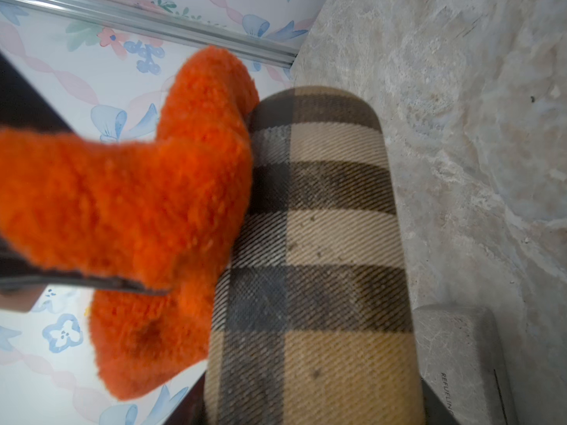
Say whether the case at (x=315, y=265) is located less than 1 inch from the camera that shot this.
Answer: No.
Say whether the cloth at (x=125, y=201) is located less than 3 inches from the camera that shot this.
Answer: Yes.
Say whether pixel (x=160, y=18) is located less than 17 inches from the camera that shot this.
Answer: No.
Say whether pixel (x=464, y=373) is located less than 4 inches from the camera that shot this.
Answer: No.
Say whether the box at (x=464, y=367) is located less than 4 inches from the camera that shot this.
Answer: No.
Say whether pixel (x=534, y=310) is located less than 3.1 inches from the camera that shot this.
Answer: No.
